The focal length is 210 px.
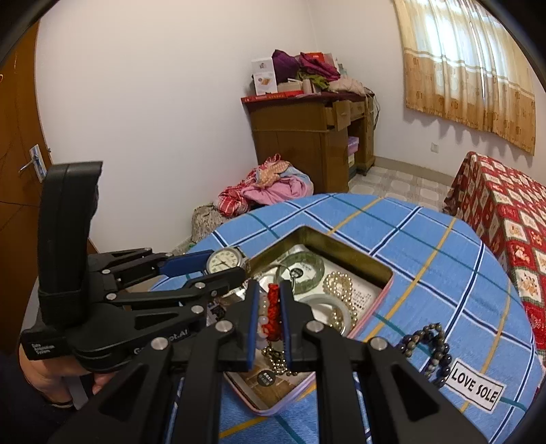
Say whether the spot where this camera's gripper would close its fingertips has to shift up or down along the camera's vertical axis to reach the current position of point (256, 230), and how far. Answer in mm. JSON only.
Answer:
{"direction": "up", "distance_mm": 42}

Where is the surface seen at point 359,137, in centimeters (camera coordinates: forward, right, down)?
(158.6, 82.6, -84.7)

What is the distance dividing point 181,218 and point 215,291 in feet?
3.791

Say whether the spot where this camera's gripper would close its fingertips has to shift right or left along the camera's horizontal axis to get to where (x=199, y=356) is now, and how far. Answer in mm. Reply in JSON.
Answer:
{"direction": "left", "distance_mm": 24}

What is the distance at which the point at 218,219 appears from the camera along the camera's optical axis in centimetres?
119.0

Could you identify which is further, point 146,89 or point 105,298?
point 146,89

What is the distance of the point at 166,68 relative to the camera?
75.2 centimetres

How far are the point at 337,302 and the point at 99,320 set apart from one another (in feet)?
0.695

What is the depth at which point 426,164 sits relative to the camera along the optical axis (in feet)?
5.089

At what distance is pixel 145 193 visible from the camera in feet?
3.166

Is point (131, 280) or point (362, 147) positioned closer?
point (131, 280)

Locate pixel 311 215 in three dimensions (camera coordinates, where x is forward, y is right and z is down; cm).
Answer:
(36.7, 8.1, -3.2)

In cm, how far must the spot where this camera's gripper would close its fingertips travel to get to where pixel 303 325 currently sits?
5.1

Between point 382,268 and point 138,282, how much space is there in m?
0.248

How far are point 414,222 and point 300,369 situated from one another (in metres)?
0.348

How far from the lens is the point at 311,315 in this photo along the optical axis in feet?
0.290

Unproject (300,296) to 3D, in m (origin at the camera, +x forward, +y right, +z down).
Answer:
(0.247, 0.041, 0.077)

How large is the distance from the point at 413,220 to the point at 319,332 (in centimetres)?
33.8

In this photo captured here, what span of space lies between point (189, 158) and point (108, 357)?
1.192 m

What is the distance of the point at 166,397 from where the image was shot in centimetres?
4.8

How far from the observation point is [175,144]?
993 millimetres

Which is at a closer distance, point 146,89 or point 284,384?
point 284,384

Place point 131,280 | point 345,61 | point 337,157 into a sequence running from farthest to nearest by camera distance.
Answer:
point 345,61 → point 337,157 → point 131,280

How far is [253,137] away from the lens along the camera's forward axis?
1.373m

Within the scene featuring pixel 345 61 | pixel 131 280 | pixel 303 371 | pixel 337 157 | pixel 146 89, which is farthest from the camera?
pixel 345 61

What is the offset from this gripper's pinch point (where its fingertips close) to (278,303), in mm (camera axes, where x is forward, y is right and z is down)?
(-21, 6, 1)

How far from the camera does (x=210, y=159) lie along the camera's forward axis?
1.194m
